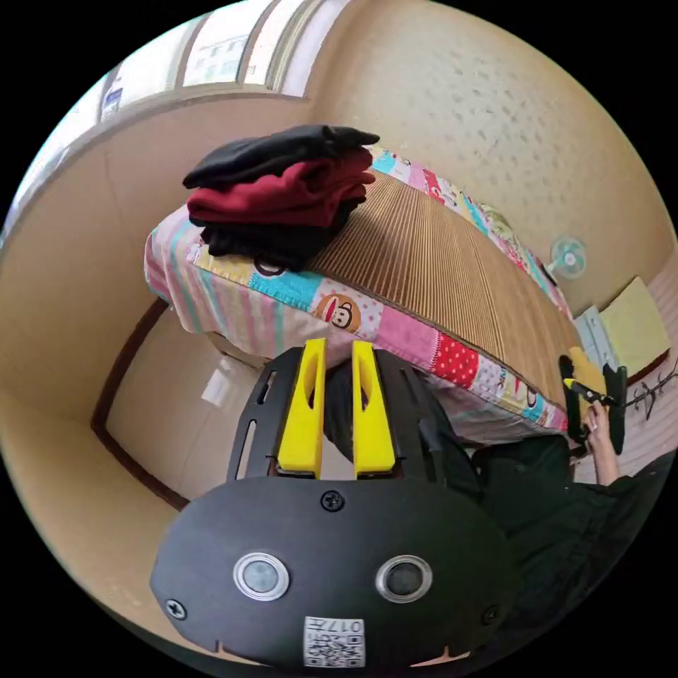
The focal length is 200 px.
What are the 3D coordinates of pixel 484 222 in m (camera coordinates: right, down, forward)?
(0.958, -0.826, 0.977)

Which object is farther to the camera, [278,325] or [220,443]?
[220,443]

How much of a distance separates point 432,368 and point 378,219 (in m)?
0.408

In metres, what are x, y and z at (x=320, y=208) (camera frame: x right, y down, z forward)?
(-0.028, -0.180, 0.225)

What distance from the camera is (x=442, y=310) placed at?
1.216 ft

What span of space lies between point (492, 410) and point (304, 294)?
46.8cm

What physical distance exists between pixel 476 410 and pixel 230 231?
1.944 feet

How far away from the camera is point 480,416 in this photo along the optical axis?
39.2 cm

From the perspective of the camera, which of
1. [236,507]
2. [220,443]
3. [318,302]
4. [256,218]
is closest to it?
[236,507]

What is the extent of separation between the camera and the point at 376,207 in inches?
19.64

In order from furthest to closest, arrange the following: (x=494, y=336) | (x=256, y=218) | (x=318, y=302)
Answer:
(x=494, y=336)
(x=318, y=302)
(x=256, y=218)

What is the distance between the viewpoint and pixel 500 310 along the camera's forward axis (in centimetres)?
47.8

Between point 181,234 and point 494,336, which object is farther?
point 494,336

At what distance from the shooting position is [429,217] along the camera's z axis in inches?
23.84

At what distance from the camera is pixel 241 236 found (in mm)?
257

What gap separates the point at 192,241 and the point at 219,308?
14.3 centimetres

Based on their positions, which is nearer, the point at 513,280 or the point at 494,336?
the point at 494,336

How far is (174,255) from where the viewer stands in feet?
0.897

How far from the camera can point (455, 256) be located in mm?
519

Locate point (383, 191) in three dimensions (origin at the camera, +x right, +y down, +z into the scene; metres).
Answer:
(0.156, -0.572, 0.596)

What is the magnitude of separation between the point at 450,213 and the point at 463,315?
2.333ft

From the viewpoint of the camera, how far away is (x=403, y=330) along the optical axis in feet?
1.052

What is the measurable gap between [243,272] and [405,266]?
32.4cm
